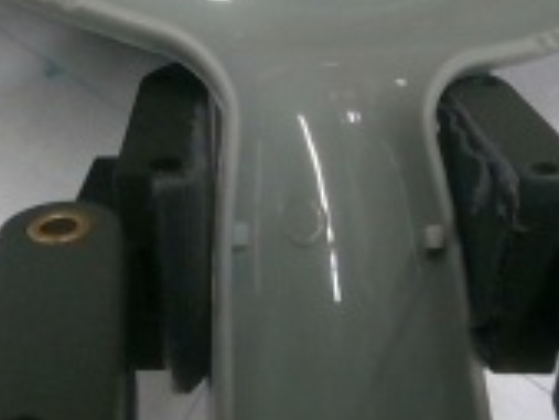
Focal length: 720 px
Between the spot at 84,104 and the spot at 514,153, the more distant from the lens is the spot at 84,104.
Of the two, the spot at 253,276 and the spot at 127,1, the farther is the spot at 127,1.
Out of the spot at 471,4 and the spot at 494,355, the one further from the camera is the spot at 471,4.
The spot at 524,77 has a depth from the camera of 0.15 metres.
